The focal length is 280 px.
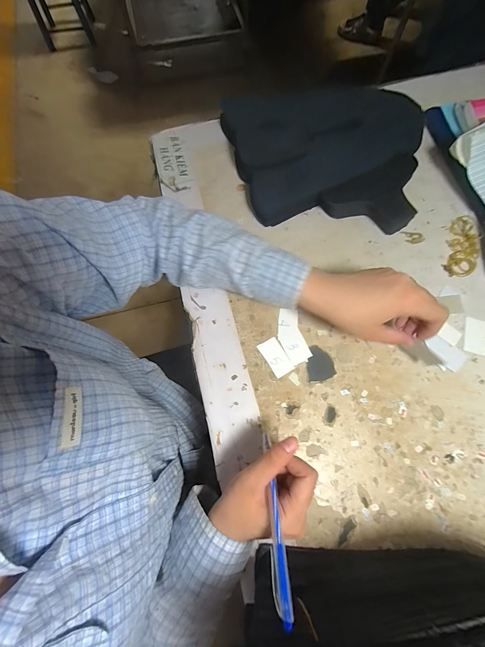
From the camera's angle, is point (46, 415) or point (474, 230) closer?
point (46, 415)

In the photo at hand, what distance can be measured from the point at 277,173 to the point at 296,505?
0.380m

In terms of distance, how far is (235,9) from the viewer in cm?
181.7

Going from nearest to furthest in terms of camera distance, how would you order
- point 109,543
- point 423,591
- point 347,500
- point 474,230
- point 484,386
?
1. point 109,543
2. point 423,591
3. point 347,500
4. point 484,386
5. point 474,230

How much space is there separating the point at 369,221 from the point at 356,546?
394 mm

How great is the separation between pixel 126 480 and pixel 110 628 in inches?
3.14

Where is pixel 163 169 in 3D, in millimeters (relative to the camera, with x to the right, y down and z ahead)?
(-121, -235, 428)

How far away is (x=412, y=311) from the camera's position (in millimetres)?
257

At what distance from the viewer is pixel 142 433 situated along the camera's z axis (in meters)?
0.237

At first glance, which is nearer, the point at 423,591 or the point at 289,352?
the point at 423,591

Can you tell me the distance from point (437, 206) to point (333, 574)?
1.534 feet

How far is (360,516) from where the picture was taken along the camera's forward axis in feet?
0.957

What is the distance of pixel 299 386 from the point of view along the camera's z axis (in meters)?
0.331

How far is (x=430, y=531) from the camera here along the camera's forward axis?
0.940ft

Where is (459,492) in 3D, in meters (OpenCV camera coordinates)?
(0.232, 0.180, 0.298)

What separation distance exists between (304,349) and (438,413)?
0.168 m

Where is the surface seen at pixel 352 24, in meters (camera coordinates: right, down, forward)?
(0.634, -1.731, 1.621)

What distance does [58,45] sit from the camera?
6.233 ft

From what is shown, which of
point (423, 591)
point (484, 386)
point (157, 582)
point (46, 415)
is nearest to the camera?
point (46, 415)

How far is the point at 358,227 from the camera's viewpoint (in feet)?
1.308

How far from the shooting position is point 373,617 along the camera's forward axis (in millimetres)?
194

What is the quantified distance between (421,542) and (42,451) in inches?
13.91

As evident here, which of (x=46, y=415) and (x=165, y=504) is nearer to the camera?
(x=46, y=415)
